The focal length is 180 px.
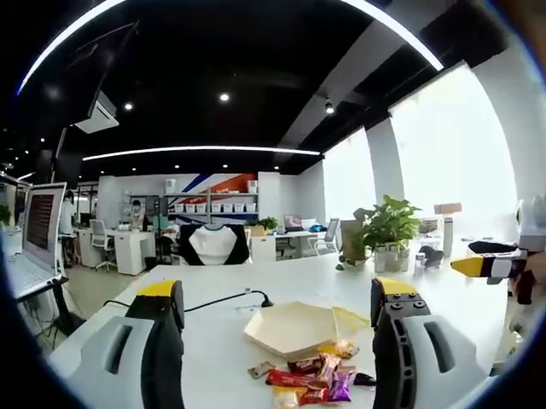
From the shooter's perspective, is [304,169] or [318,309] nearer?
[318,309]

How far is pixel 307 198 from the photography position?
5.187 metres

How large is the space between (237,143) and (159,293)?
4392mm

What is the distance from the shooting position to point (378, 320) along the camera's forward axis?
0.232ft

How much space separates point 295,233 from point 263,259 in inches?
31.67

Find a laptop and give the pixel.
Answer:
(36, 232)

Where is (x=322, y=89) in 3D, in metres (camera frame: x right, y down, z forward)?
(0.607, -1.570, 2.069)

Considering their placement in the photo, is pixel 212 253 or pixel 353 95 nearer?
pixel 212 253

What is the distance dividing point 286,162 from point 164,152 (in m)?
3.546

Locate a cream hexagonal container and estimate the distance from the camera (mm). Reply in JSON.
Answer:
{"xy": [294, 328], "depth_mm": 347}

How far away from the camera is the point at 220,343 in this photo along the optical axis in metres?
0.279

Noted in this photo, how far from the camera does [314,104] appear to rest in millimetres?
2451

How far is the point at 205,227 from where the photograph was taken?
3.720 feet

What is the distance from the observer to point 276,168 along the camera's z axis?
5.593 m

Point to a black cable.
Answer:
(223, 300)

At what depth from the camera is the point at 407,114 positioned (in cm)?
190.2

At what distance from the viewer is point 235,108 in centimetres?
278.1

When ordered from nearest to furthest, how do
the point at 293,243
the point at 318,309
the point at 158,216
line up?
1. the point at 318,309
2. the point at 158,216
3. the point at 293,243

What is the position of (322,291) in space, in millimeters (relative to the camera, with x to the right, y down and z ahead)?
(161, 322, 574)

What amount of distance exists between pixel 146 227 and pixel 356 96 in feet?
17.621
